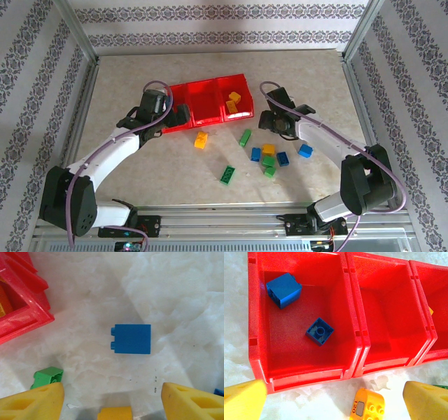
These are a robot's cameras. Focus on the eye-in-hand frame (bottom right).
Q1. how far ahead of the gripper tips is the yellow brick at (367, 408) along its axis
Reply in plain English.
A1. Roughly 0.059 m.

Q2. how far up or down should you move the gripper, in its own frame, to line up on the yellow brick at (367, 408)? Reply in plain English.
A2. Offset is 0.101 m down.

Q3. I need to center on the yellow brick at (367, 408). Shift left or right? Reply in plain English.
A3. Right, as far as I can tell.

